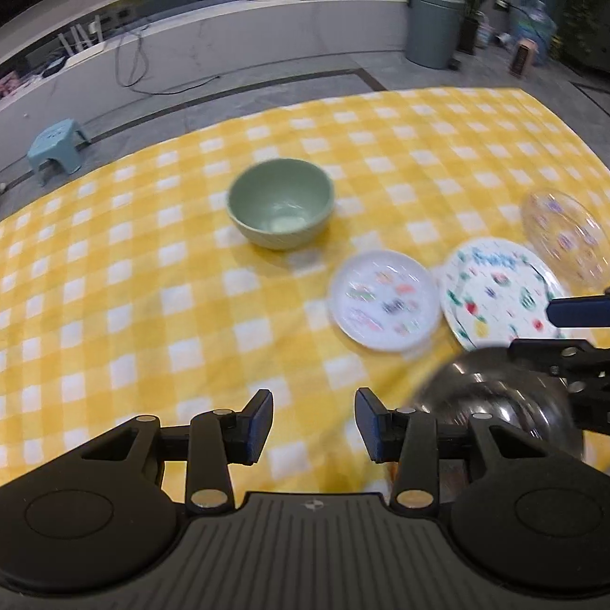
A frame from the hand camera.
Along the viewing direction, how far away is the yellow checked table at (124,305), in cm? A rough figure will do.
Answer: approx. 32 centimeters
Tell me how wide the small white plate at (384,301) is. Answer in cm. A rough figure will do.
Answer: approx. 10 centimeters
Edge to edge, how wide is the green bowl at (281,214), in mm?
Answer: approx. 98 millimeters
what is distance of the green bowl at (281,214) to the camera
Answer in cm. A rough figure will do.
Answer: approx. 35 centimeters
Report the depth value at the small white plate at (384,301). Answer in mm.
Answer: approx. 315 millimeters
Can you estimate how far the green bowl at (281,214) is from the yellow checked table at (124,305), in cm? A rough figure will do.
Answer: approx. 19 centimeters
